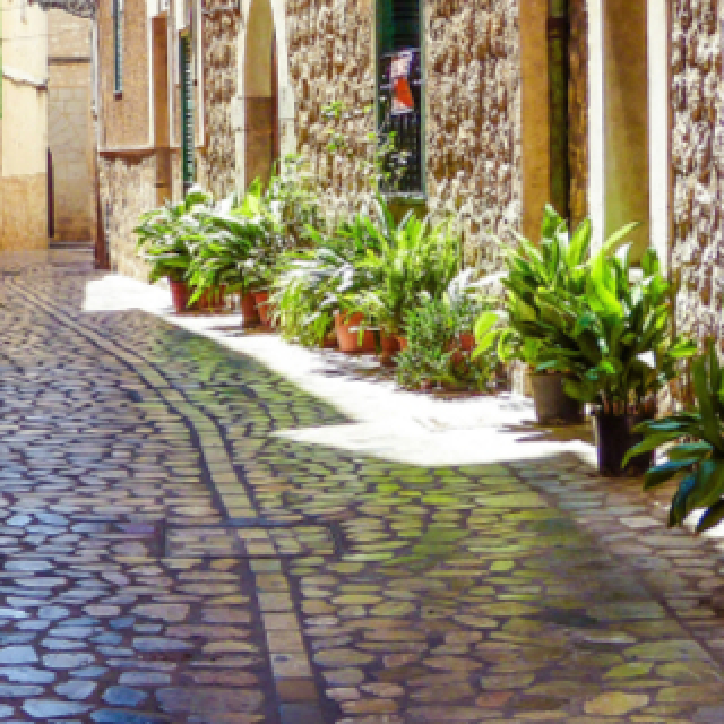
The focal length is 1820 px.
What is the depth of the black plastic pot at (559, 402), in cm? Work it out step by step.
Opposite edges: (534, 406), (583, 406)
Actual size ≈ 24.1 cm
Size in pixels = 583 - 534 = 49 px
Distance = focal length · actual size / size in pixels = 1820 · 24.1 / 49 = 895.1 cm
